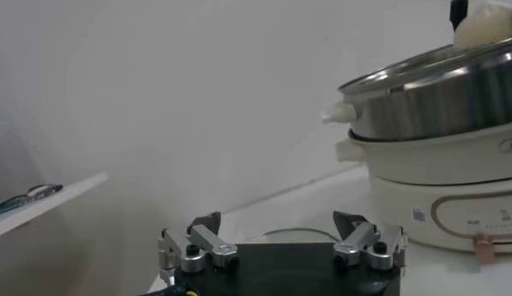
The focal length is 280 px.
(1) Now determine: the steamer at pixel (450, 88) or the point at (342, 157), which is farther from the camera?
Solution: the point at (342, 157)
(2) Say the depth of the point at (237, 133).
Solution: roughly 705 mm
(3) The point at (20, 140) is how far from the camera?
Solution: roughly 726 mm
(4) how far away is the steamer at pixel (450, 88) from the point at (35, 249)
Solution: roughly 1000 mm
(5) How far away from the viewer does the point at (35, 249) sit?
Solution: roughly 779 mm
